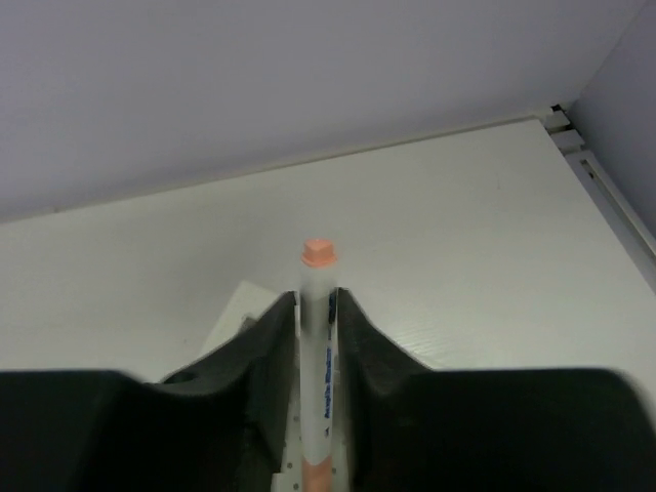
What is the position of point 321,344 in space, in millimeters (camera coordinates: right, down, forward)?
(-3, 36, 152)

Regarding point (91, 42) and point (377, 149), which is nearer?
point (91, 42)

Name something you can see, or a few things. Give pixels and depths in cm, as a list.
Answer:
- orange-capped pen (319, 350): 15.3 cm

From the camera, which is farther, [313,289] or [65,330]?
[65,330]

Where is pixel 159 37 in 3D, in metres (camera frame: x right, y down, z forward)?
(-0.116, -0.144, 0.274)

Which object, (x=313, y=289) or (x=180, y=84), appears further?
(x=180, y=84)

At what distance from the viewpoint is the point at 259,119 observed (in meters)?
0.36

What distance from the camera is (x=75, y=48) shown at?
10.44 inches

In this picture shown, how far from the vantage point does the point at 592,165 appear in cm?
41.8

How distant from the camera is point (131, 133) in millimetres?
335

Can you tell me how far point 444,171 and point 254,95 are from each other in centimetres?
19.0

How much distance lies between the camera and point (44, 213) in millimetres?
374

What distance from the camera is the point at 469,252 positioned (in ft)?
1.15

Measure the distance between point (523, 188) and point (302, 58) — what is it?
23.5 cm

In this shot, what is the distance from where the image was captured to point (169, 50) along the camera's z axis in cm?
28.3

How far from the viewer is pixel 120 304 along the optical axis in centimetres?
32.4

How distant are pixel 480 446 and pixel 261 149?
0.39 metres

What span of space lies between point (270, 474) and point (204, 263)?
283 millimetres
